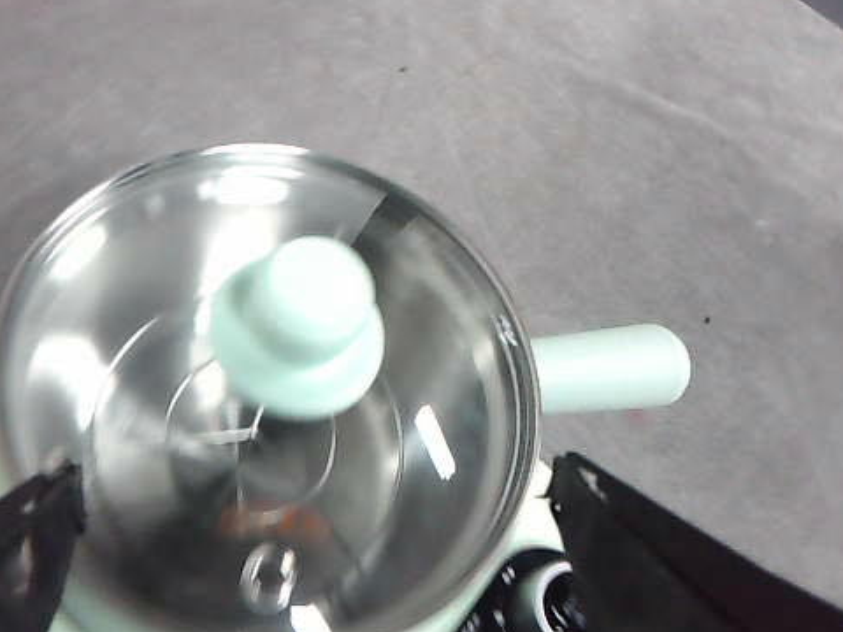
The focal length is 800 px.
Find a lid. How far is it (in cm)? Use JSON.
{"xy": [253, 341], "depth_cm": 20.6}
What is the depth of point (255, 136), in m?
0.468
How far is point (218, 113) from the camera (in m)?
0.470
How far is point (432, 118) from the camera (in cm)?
50.9
